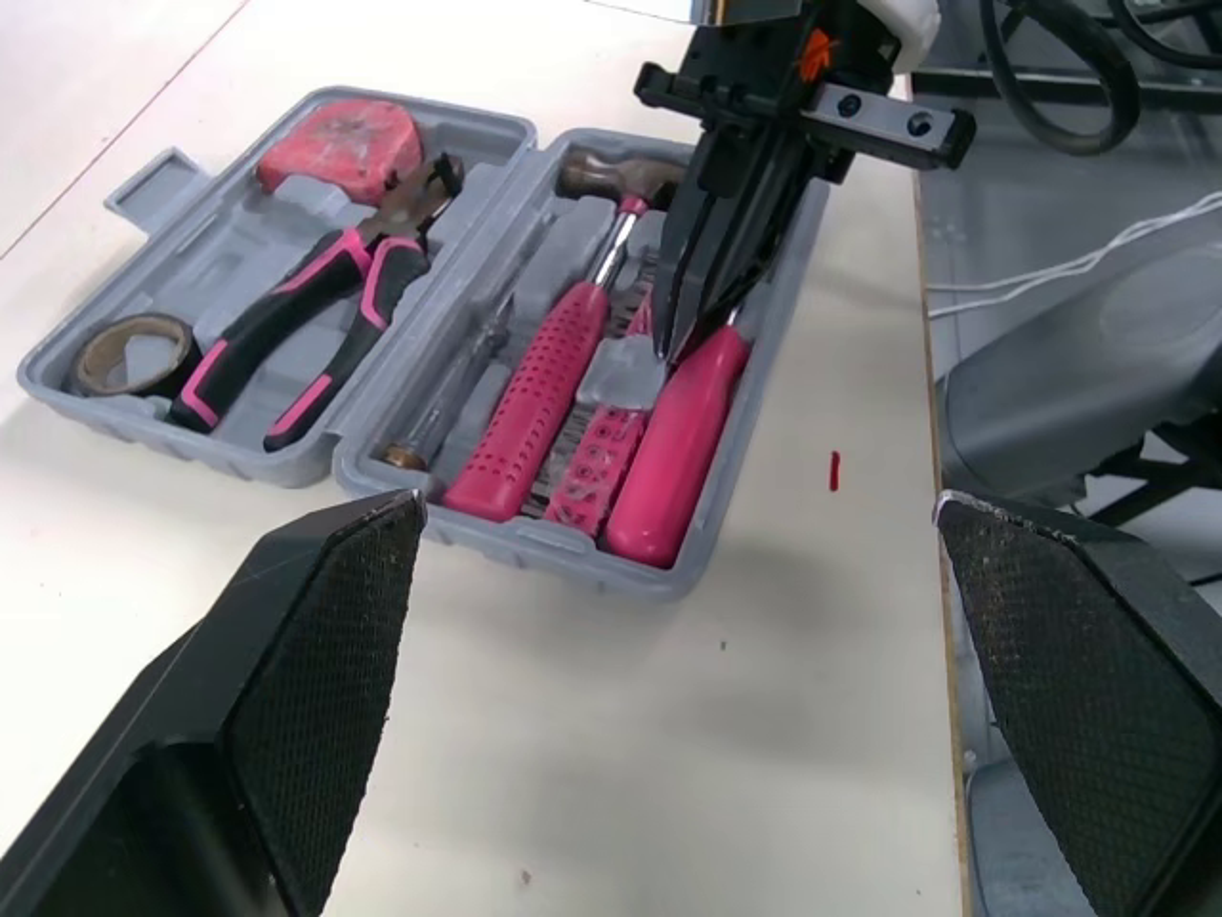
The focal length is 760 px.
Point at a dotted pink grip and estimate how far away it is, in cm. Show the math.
Pixel: (552, 375)
Edge pixels: (507, 387), (563, 419)
Size in the image = sqrt((563 - 507)^2 + (419 - 387)^2) = 64 px
True size: about 2.2 cm
Depth = focal length * true size / size in the image = 760 * 2.2 / 64 = 26.1 cm
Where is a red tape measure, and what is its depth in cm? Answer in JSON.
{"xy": [354, 144], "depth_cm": 32.4}
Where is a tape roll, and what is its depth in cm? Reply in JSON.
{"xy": [121, 354], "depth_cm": 27.0}
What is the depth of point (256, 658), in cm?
6.1
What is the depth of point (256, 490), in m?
0.244
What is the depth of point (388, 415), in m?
0.242
